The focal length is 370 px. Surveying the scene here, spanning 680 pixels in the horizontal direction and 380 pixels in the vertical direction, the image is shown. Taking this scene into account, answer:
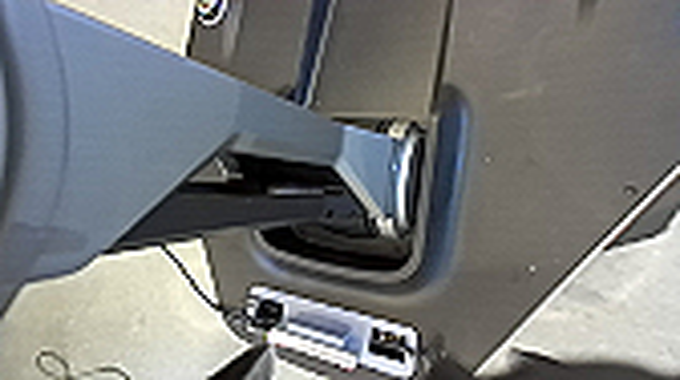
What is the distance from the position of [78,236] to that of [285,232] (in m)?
0.39

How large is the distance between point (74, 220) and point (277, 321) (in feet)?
1.25

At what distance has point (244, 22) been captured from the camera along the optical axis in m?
0.54

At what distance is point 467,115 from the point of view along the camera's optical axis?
1.246 ft

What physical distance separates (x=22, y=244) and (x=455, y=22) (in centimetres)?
42.2

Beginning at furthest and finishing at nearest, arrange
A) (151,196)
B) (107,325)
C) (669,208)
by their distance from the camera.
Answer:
(107,325), (669,208), (151,196)

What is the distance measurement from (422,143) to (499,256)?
0.436 feet

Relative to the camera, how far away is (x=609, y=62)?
0.34 meters

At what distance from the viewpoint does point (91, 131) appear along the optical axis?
107mm

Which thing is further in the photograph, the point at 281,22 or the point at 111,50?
the point at 281,22

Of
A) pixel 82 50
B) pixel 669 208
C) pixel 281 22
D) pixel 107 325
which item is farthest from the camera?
pixel 107 325

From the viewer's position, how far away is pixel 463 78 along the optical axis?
0.39 metres

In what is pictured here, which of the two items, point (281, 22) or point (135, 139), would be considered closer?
point (135, 139)

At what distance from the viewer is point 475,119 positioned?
0.38 metres

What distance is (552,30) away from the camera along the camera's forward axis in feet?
1.20

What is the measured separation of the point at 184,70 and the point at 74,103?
4.0 cm

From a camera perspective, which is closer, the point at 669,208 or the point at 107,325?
the point at 669,208

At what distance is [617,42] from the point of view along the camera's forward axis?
34.5 centimetres

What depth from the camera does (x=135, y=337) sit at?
1.06m

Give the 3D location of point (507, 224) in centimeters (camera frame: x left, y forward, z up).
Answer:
(-16.4, 35.5, -3.4)

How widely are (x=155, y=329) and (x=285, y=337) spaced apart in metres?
0.80

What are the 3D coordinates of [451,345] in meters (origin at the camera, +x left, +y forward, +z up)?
(-0.112, 0.364, -0.156)

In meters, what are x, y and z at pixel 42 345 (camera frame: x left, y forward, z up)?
(1.034, 1.270, -0.546)
